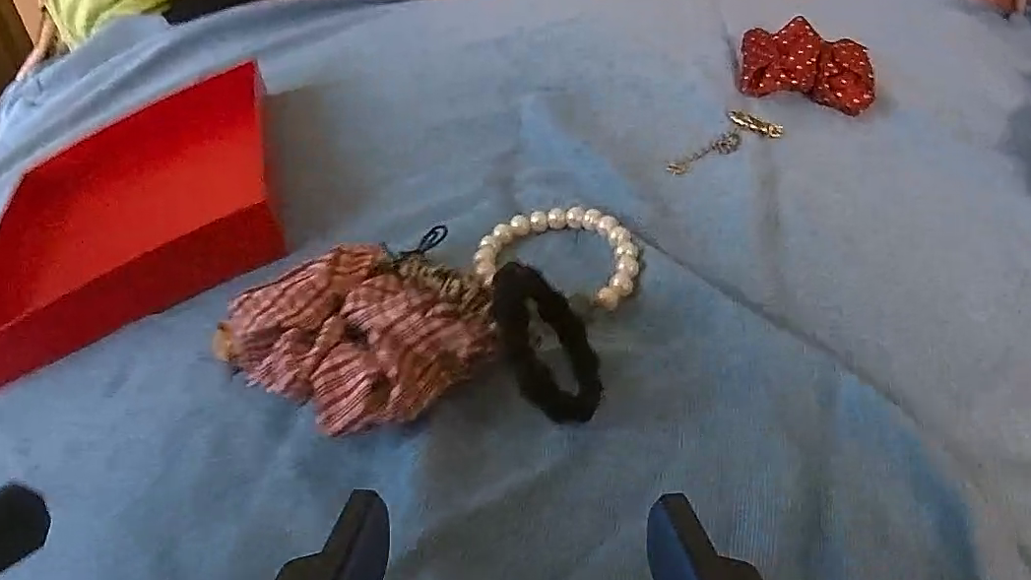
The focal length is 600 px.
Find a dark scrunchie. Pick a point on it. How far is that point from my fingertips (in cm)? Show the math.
Where the fingertips would meet: pixel (521, 512), depth: about 12.9 cm
Dark scrunchie: pixel (518, 284), depth: about 19.5 cm
Ahead = object depth - fingertip depth = 19.5 - 12.9 = 6.6 cm
Right of the fingertips: about 0.0 cm
Down from the fingertips: about -5.7 cm
Total distance = sqrt(ahead^2 + right^2 + down^2) = sqrt(6.6^2 + 0.0^2 + (-5.7)^2) = 8.7 cm
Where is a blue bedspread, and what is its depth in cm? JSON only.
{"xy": [890, 376], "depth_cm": 19.7}
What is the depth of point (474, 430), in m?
0.208
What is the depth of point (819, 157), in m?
0.291
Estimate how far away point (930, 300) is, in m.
0.217
